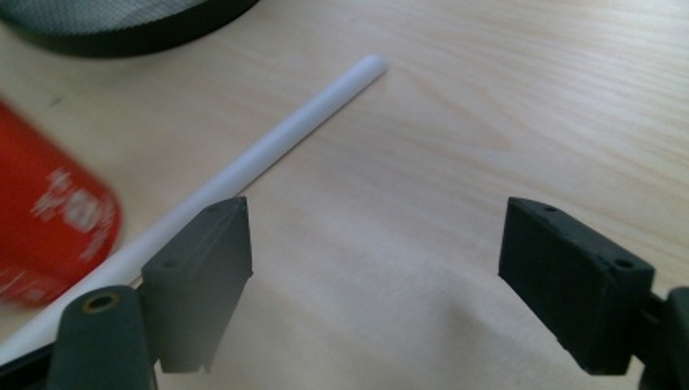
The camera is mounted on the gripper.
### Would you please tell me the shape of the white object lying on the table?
Long, thin and straight, like a rod

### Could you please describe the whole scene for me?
The view looks down at a light wood-grain surface, with two dark gripper fingers held apart in the foreground. A red can with pale markings is at the left edge, next to a long, thin white stick or tube. Part of a dark mesh object with a black rim shows at the top left.

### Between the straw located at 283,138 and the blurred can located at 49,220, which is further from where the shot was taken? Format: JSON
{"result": "straw"}

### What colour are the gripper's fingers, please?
The gripper's fingers are a dark grey or black colour.

